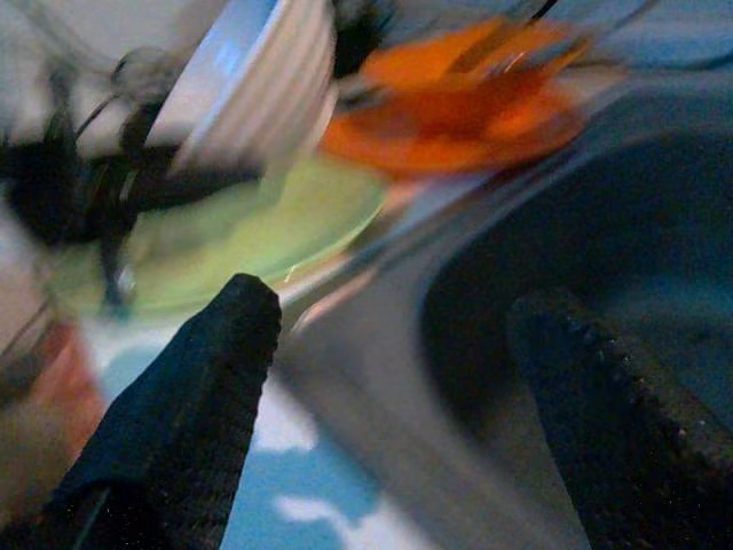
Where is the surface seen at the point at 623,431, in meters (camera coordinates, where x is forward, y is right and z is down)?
(0.065, 0.038, 0.024)

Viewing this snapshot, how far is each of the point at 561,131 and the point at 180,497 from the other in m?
0.36

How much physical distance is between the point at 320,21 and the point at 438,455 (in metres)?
0.20

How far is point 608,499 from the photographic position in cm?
6.9

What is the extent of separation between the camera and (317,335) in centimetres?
23.2

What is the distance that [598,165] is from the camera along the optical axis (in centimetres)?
33.6

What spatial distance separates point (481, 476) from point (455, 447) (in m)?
0.01

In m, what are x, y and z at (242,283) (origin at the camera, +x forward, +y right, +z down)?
(0.094, -0.024, 0.004)

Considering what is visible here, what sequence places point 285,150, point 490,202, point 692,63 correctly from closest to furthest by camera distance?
1. point 285,150
2. point 490,202
3. point 692,63

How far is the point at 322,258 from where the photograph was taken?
273mm

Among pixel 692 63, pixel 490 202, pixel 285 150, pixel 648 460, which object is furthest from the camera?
pixel 692 63

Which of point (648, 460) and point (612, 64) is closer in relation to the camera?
point (648, 460)

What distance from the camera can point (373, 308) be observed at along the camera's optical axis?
0.793 ft

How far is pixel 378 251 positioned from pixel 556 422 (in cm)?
20.1

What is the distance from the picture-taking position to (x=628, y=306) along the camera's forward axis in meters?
0.40

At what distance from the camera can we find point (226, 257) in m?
0.30

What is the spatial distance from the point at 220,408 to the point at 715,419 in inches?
2.73

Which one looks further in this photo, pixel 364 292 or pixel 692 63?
pixel 692 63

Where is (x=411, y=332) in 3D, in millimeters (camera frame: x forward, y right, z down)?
(225, 26, 34)

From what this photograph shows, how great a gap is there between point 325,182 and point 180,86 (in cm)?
12.0

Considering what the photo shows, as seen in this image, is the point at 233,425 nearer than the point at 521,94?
Yes

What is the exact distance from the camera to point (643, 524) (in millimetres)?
63

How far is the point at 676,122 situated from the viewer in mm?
353
